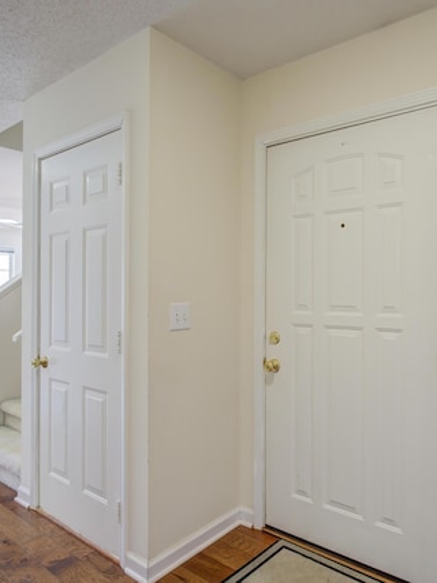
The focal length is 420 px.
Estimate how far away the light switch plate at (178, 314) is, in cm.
198.2
